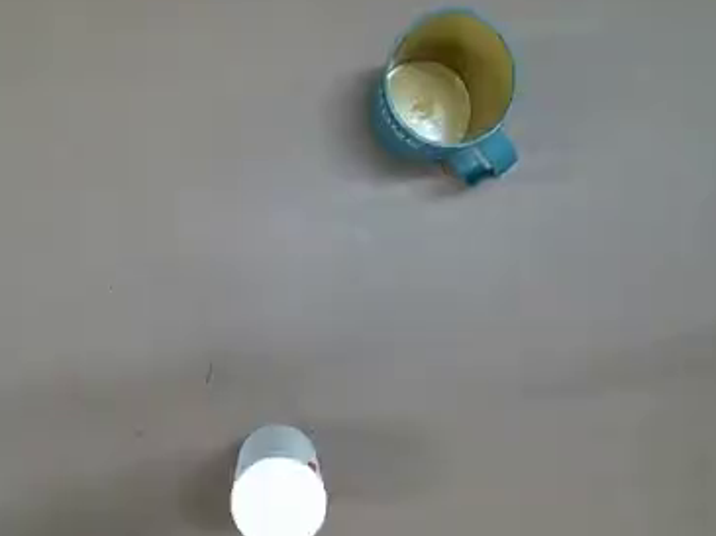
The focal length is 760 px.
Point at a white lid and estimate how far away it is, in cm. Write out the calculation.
Pixel: (279, 493)
Endpoints: (232, 503), (326, 503)
Size in the image = 326 - 232 = 94 px
Real size ~ 5.5 cm
Distance from the camera = focal length * real size / size in the image = 760 * 5.5 / 94 = 44.5 cm
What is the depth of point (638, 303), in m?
0.556
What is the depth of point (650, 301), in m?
0.556
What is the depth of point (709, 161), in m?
0.548
